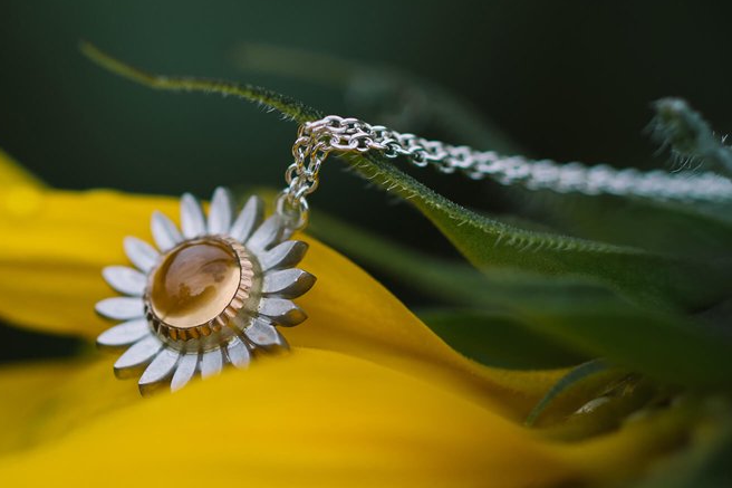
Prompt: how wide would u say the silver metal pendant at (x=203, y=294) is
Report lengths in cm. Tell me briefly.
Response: Best guess: 1.4cm.

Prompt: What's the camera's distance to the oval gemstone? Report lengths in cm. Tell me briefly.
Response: Estimated at 11.6cm.

